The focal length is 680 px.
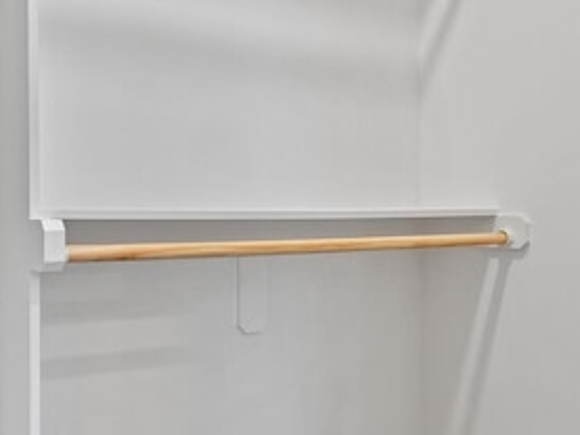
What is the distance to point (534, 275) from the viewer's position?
1654mm

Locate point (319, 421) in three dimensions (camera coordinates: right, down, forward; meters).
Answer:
(0.07, 0.50, 1.71)

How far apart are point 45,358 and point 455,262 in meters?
1.06

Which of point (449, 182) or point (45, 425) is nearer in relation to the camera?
point (45, 425)

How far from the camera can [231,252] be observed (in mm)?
1205

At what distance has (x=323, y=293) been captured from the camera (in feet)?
5.63

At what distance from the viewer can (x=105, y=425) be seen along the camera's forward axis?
1.37 m

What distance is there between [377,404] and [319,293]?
356 millimetres

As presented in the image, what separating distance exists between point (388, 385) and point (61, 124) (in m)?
1.09

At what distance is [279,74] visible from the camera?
162 centimetres

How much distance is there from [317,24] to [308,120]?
0.24 m

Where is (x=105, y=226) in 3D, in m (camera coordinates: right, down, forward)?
(-0.35, 0.02, 1.27)

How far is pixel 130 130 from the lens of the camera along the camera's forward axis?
139 cm

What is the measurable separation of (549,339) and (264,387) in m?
0.65

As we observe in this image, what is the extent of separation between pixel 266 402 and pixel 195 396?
0.20 m

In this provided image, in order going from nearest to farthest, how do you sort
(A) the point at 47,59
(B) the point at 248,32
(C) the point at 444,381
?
(A) the point at 47,59, (B) the point at 248,32, (C) the point at 444,381

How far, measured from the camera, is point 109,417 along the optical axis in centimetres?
137

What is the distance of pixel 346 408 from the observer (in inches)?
69.4

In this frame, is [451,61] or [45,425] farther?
[451,61]

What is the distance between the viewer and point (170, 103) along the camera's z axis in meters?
1.44

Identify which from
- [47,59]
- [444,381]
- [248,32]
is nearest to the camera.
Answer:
[47,59]

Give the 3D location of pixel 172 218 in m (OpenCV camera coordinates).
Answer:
(-0.22, 0.00, 1.27)

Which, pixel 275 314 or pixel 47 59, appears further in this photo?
pixel 275 314
